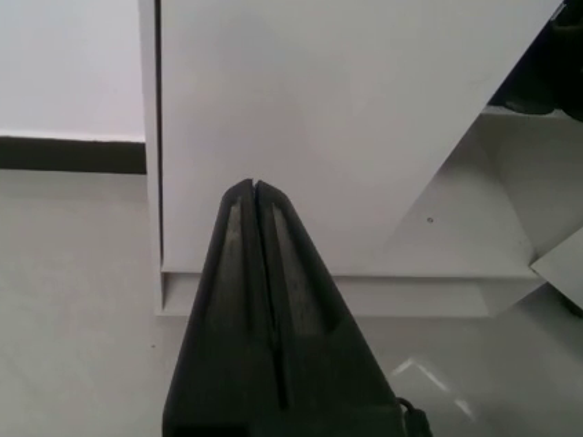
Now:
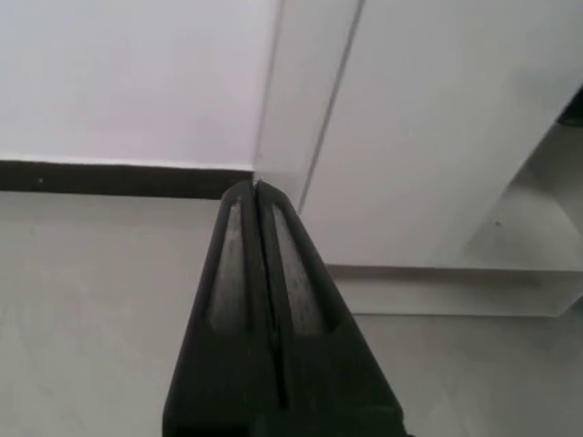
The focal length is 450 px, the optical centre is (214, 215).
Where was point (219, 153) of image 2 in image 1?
[118, 124]
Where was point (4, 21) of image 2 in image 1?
out of view
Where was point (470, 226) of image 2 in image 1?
[377, 234]
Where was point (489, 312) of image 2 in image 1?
[420, 313]
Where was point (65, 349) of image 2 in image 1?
out of view
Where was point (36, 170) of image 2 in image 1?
out of view
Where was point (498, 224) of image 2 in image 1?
[429, 219]
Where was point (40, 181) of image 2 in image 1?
out of view
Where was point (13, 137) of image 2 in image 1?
out of view
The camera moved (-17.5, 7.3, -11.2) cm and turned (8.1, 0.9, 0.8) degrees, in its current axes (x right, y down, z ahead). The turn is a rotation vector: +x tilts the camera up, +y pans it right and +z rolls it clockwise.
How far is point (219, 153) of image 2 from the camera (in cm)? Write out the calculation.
In image 1: (118, 124)
Lens distortion: small
Without the rotation = (118, 124) rotated by (-8.1, -0.9, -0.8) degrees = (112, 190)
Parallax in x = 112 - 219 = -107 px
Pixels from centre = 112 - 214 = -102 px
Depth = (focal length * move right - pixels from centre * move ahead) / parallax = (450 * (-17.5) - (-102) * (-11.2)) / (-107) = (-7875 - 1142.4) / (-107) = -9017.4 / (-107) = 84.3 cm
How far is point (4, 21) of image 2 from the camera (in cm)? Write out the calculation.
In image 1: out of view, so can't triangulate
Depth: about 65.3 cm
